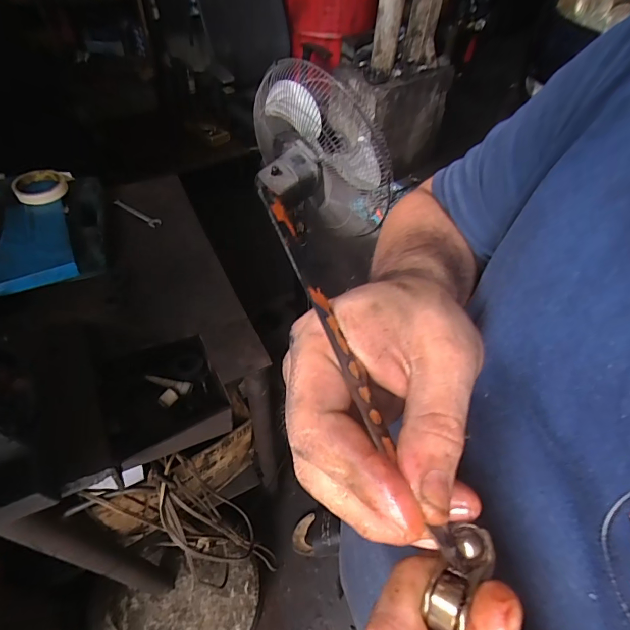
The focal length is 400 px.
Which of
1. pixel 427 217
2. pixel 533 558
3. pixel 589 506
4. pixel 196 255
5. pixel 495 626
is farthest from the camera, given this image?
pixel 196 255

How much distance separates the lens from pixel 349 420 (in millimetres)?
134

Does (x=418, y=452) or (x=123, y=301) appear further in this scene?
(x=123, y=301)

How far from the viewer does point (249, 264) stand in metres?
1.945

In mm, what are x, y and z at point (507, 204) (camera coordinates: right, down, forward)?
(132, -76, 277)

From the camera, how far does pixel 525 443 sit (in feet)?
0.758

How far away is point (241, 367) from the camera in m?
0.657

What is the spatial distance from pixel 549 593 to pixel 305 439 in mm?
172

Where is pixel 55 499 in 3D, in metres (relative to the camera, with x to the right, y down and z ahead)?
(-0.170, 0.121, 0.263)

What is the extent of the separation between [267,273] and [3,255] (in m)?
1.359

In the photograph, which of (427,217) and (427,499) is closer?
(427,499)

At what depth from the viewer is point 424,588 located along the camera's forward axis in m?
0.130

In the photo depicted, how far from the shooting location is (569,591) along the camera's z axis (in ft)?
0.644

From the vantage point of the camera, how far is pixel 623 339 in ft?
0.594

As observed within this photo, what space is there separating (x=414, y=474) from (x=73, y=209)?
86.5 centimetres

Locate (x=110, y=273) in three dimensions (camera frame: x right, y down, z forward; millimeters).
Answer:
(-393, -79, 774)

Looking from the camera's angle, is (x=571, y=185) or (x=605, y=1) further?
(x=605, y=1)

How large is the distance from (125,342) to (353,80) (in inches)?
79.48

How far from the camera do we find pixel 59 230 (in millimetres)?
727

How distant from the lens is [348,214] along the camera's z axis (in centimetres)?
110.4

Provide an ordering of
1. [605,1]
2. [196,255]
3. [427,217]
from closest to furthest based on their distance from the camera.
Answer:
1. [427,217]
2. [196,255]
3. [605,1]

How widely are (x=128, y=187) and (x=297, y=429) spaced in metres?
1.012

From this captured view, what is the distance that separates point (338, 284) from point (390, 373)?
1782 millimetres
